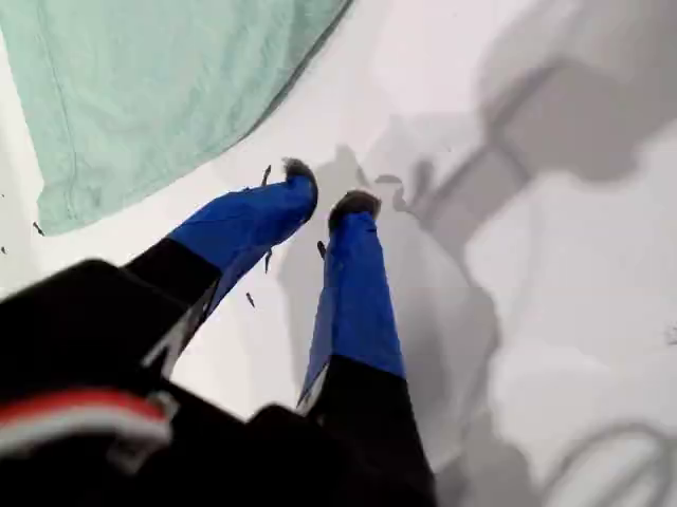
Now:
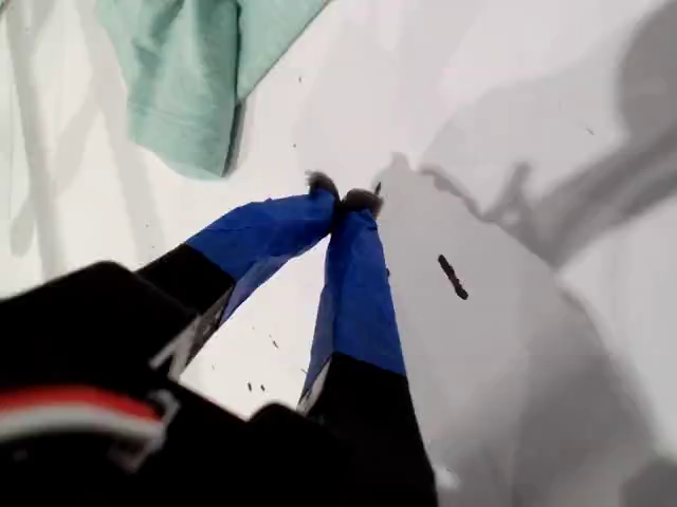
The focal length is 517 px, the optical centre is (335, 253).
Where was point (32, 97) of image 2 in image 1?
out of view
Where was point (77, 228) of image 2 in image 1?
out of view
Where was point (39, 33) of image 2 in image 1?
out of view
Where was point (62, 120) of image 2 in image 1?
out of view
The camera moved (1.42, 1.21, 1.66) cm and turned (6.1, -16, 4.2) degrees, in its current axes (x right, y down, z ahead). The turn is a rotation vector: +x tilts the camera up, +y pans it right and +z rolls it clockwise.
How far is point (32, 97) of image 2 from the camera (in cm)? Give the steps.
Match in image 1: out of view, so can't triangulate
Depth by eye ≈ 41.2 cm
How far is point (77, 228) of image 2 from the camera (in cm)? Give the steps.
Match in image 1: out of view, so can't triangulate
Depth by eye ≈ 37.8 cm
